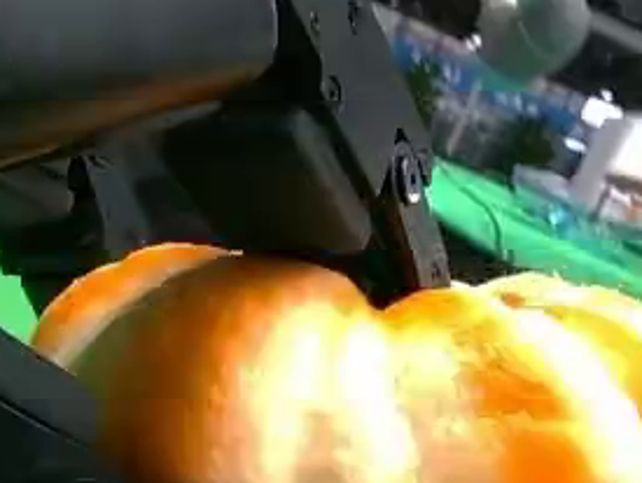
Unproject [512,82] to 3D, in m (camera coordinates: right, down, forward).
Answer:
(0.332, -0.275, 1.648)

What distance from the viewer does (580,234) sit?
0.99m

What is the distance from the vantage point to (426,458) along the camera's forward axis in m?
0.11

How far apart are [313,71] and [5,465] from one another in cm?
5.8

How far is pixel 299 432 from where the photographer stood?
0.352 ft

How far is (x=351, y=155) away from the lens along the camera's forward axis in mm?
120

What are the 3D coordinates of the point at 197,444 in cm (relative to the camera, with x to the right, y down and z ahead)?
(-1.4, 2.4, 10.5)

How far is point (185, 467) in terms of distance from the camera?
0.344 feet

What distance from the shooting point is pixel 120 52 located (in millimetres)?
75

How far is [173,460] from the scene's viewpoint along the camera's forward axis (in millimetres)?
106

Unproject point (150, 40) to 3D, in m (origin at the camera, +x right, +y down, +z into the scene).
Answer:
(-0.014, -0.017, 0.077)

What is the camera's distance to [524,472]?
0.363ft

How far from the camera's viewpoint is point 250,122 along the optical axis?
0.368 ft
